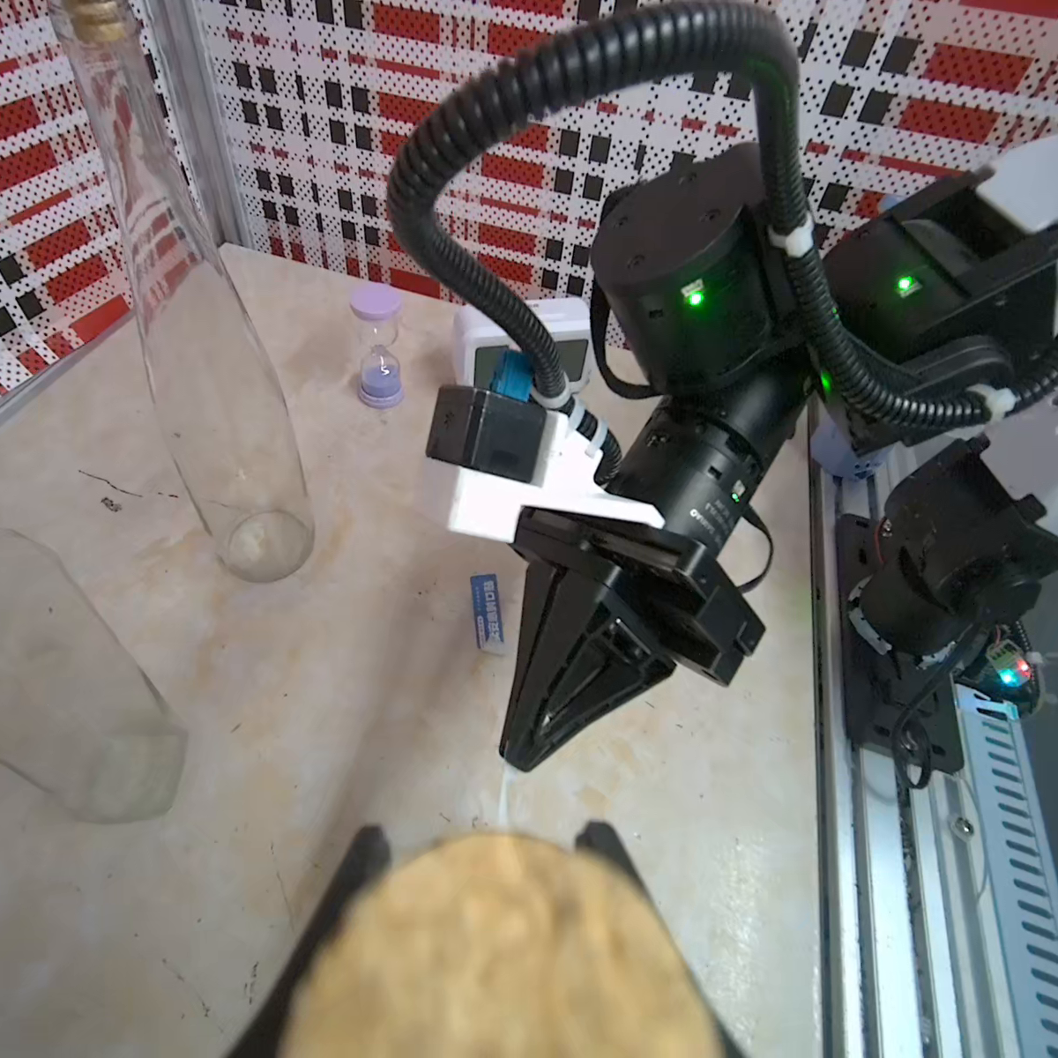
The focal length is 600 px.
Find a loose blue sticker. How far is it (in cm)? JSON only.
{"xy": [487, 612], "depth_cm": 44.3}
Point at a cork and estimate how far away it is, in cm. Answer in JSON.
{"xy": [496, 953], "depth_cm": 6.6}
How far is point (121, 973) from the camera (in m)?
0.303
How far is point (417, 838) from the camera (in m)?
0.350
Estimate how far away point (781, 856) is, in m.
0.356
